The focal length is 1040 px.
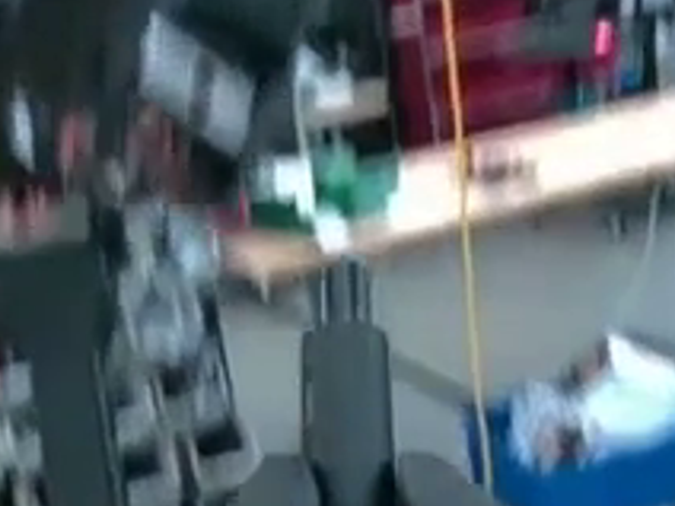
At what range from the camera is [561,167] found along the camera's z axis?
2650 mm

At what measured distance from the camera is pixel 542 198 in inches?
94.83

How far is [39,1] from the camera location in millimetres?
224

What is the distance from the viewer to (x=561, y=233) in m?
4.583

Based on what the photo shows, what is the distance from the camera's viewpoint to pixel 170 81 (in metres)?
0.243

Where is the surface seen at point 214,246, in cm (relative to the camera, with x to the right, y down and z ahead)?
(-26.8, -1.1, 220.5)

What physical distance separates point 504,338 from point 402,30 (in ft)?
6.683

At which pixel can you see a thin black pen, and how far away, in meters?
(342, 386), 0.108 meters

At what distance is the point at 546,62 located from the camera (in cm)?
505.7

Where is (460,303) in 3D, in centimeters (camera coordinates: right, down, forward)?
(44.7, 19.7, 391.4)

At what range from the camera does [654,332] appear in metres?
3.333

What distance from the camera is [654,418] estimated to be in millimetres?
2409
